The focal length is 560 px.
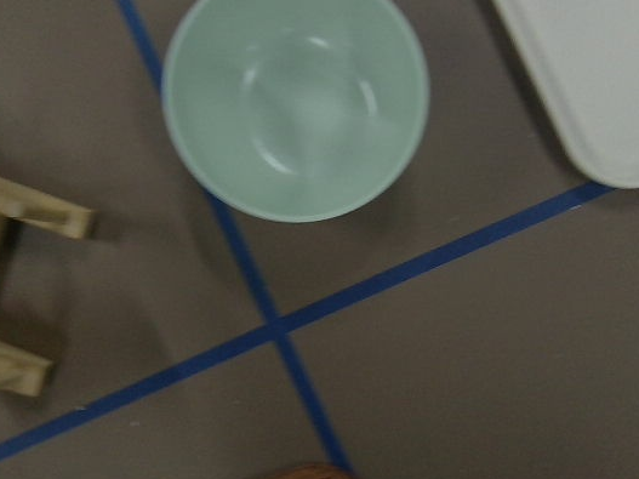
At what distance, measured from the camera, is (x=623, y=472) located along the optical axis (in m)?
0.310

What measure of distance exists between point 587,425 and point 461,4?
0.255 m

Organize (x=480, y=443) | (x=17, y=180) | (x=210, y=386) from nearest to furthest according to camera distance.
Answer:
(x=480, y=443) < (x=210, y=386) < (x=17, y=180)

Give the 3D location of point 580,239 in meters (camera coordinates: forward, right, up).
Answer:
(0.319, 0.149, 0.000)

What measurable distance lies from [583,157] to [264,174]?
0.183 m

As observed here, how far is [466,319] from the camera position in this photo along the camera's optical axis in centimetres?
32.6

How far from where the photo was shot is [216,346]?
345mm

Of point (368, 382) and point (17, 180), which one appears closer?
point (368, 382)

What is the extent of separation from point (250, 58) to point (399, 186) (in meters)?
0.114

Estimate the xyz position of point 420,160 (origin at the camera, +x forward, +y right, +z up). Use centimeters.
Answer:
(33.3, 6.0, 4.7)

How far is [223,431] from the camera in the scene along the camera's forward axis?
34.2cm

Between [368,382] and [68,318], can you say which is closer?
[368,382]

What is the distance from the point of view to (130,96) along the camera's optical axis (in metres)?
0.359

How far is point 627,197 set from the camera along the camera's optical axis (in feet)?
1.036

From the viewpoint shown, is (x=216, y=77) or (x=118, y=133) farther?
(x=118, y=133)

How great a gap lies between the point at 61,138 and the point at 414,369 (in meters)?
0.264

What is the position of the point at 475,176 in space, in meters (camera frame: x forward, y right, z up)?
(0.328, 0.092, 0.037)

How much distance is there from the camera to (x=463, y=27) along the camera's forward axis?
332 mm

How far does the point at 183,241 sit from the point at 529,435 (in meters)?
0.233

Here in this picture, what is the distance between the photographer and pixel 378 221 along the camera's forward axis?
334mm

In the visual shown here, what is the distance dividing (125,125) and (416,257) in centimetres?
20.0

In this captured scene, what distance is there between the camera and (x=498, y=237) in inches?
12.81

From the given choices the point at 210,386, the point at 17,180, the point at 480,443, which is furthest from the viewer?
the point at 17,180
